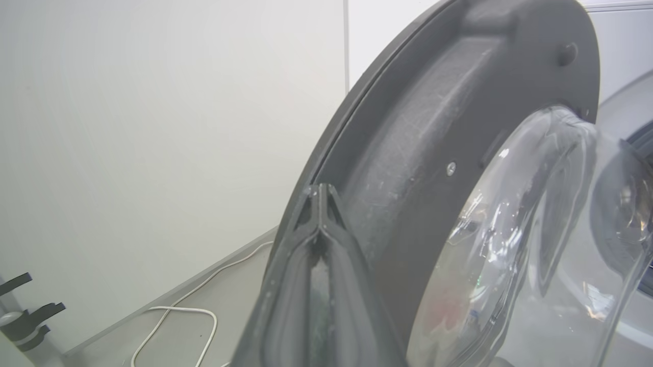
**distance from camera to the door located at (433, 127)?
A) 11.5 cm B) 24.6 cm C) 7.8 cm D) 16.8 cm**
A

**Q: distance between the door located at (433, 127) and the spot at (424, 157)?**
1.5 cm.

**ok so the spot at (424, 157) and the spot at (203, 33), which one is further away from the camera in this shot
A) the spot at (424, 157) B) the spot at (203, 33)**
B

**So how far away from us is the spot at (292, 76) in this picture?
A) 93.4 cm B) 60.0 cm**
A

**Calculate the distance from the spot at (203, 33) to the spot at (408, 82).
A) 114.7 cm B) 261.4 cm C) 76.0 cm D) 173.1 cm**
C

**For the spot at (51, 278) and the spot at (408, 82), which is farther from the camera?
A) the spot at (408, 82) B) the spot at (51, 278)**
B

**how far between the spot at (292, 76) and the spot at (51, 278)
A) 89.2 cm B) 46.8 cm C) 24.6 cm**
A

